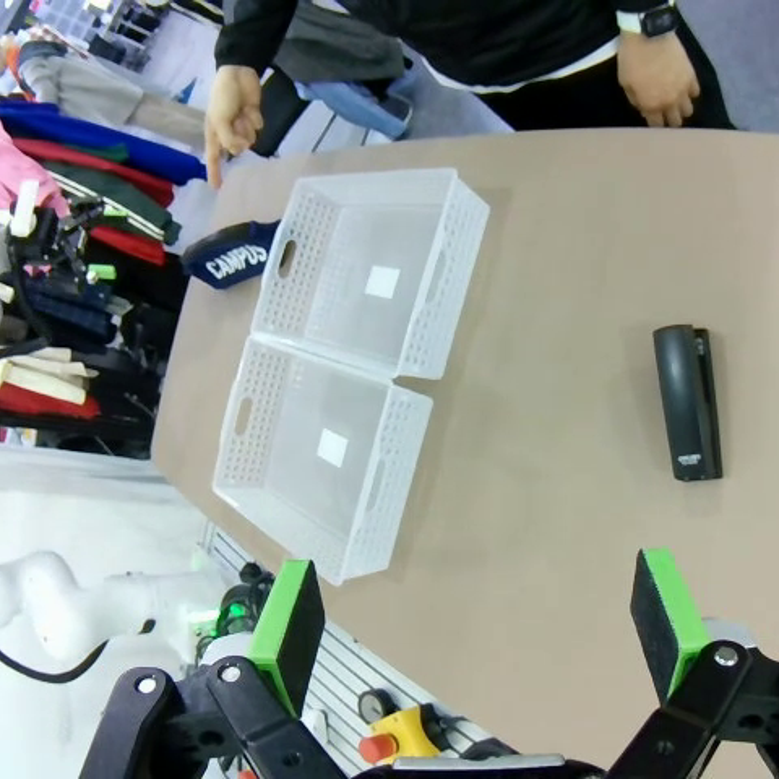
Taking the black stapler as the fixed target, in which direction, right or left, must the small white label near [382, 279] travel within the frame?

Right.

To reach the black stapler, which is stationary, would the small white label move closer to the camera or farther from the camera?

Closer.

